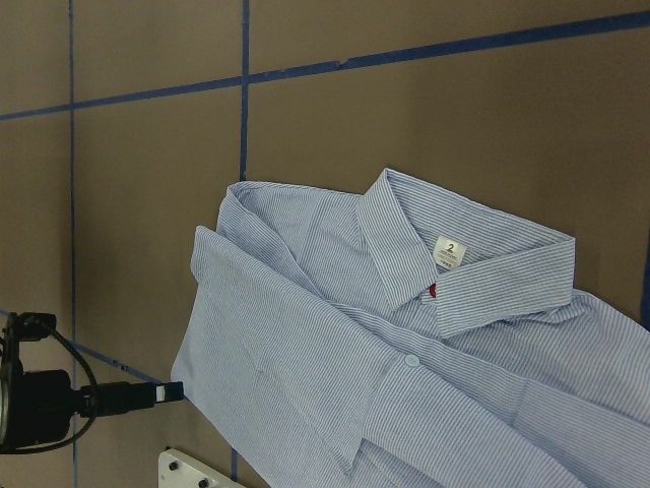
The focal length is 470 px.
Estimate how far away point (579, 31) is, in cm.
32.8
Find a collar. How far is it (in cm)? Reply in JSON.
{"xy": [518, 273], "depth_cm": 35.7}
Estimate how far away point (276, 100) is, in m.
0.49
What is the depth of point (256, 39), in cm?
50.1
